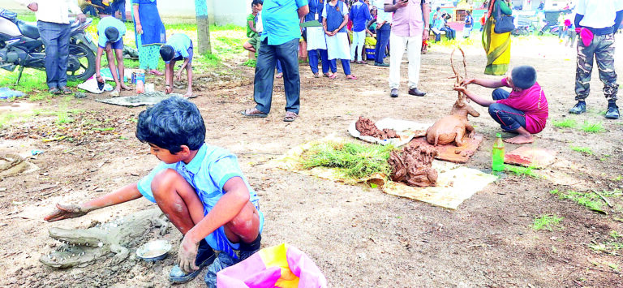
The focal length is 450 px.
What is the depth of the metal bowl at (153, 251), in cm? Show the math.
Edges: (136, 255), (172, 246)
True span ≈ 20.7 cm
Span in pixels = √((172 − 136)² + (255 − 246)²) = 37 px
Distance from the camera = focal length × true span ÷ span in pixels = 450 × 20.7 ÷ 37 = 251.8 cm
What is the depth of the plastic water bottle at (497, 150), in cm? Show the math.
Edges: (498, 132), (497, 172)
True span ≈ 32.6 cm
Span in pixels = √((498 − 497)² + (172 − 132)²) = 40 px
Distance from the camera = focal length × true span ÷ span in pixels = 450 × 32.6 ÷ 40 = 366.8 cm
